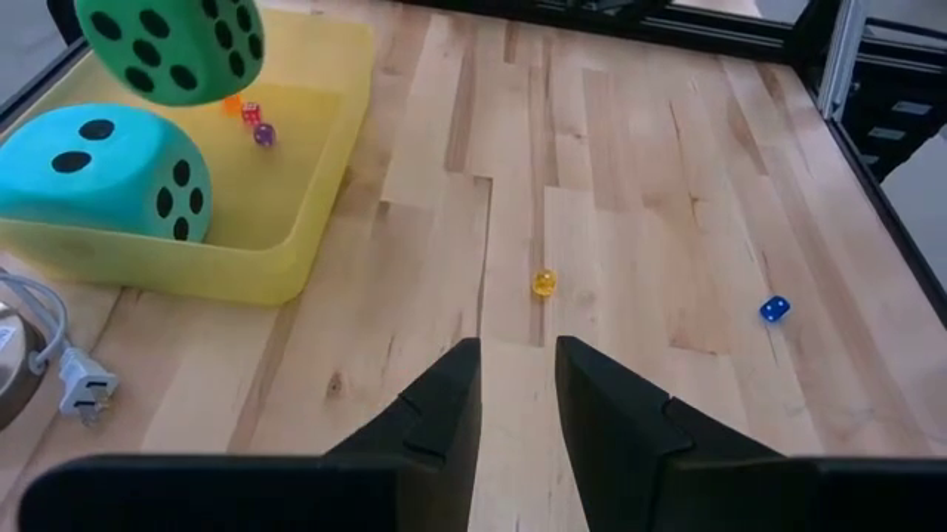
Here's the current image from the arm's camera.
Question: Should the gripper move to the right or to the left in order to line up with the plug located at (91, 383)?
Answer: left

Question: Tell me whether the tiny blue die located at (774, 309) is left or right of the teal die located at (104, 169) in the image.
Answer: right

Question: In terms of distance from the camera, is the small purple die located at (264, 133) closer or farther than the yellow tray located at (247, 266)?
Answer: farther

Question: Tell me if the fingertips are on the left or right side of the small purple die located at (264, 133) as seen in the image.
Answer: right

Question: So in this shot, is the teal die located at (104, 169) right or left of the yellow tray located at (247, 266)?
Answer: left

Question: As the frame is displayed, does the small purple die located at (264, 133) sit down or up from the plug located at (91, 383)?
Answer: up

Question: Suppose the small purple die located at (264, 133) doesn't move. Would the plug located at (91, 383) have to travel farther from the camera or closer to the camera to reach it?
Answer: farther

Question: Looking from the teal die located at (104, 169) in the image, is the plug located at (91, 383) up or down?
Answer: down

